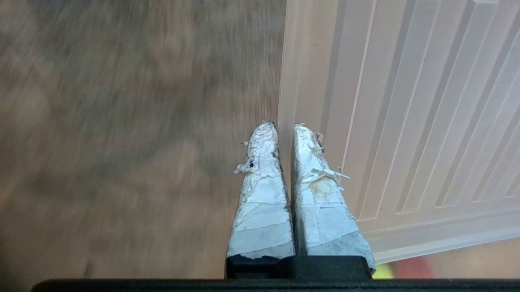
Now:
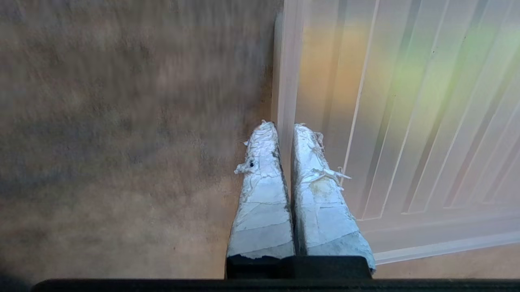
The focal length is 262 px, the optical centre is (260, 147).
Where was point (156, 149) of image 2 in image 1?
out of view
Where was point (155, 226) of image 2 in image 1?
out of view
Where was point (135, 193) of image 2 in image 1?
out of view
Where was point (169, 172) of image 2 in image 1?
out of view
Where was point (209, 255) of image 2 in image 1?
out of view
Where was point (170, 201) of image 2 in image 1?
out of view
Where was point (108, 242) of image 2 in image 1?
out of view
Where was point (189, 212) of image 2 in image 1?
out of view
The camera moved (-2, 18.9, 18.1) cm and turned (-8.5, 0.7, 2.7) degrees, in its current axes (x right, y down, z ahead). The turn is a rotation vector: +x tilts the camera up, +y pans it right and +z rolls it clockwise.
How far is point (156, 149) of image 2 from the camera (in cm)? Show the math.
In image 1: out of view, so can't triangulate
Depth by eye ≈ 24.7 cm
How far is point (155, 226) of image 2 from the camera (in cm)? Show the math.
In image 1: out of view, so can't triangulate
Depth by eye ≈ 31.6 cm
